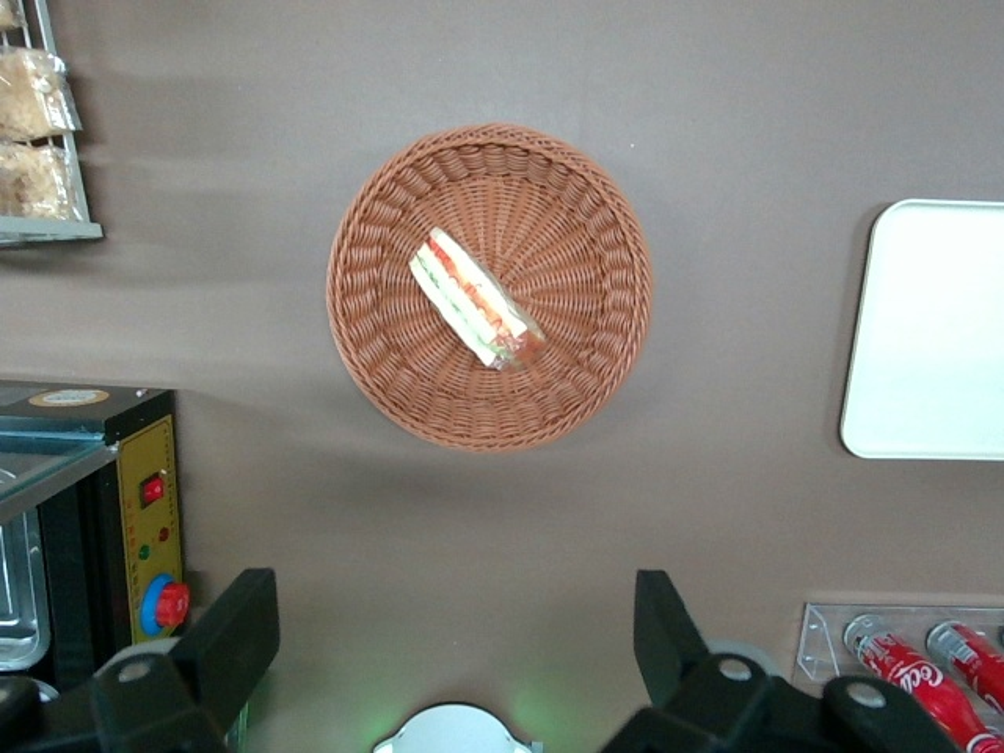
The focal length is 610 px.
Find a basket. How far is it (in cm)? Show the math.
Pixel: (565, 236)
Endpoints: (363, 393), (613, 185)
Size in the image = √((613 − 363)² + (393 − 185)²) = 325 px
Real size ≈ 29.3 cm
Depth = focal length × real size / size in the image = 610 × 29.3 / 325 = 55.0 cm
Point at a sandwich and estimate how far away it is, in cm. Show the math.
Pixel: (476, 301)
Endpoints: (448, 324), (494, 281)
Size in the image = √((494 − 448)² + (324 − 281)²) = 63 px
Real size ≈ 5.3 cm
Depth = focal length × real size / size in the image = 610 × 5.3 / 63 = 51.3 cm
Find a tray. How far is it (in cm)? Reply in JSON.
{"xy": [934, 330], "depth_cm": 62.1}
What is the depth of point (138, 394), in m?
0.585
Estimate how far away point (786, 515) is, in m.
0.667
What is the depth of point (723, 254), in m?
0.600
